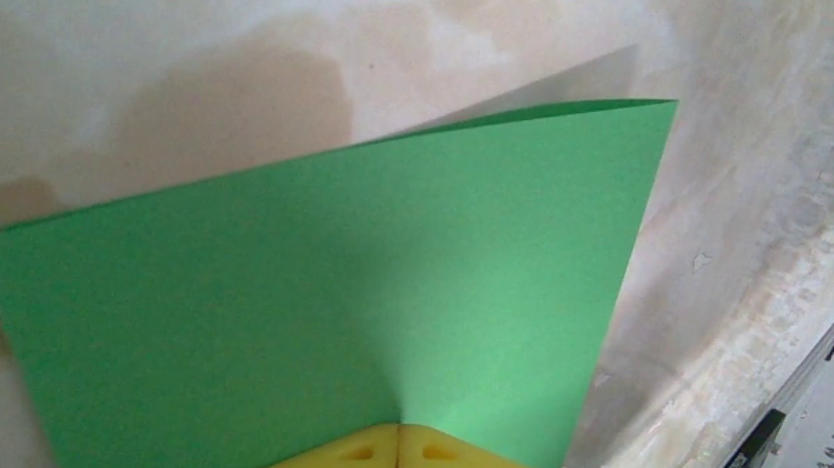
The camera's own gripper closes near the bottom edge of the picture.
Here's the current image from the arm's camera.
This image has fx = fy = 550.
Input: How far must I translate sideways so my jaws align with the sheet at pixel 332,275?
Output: I'd say 0.8 centimetres left.
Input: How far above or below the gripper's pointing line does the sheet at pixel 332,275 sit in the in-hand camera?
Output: Go 4.0 centimetres up.
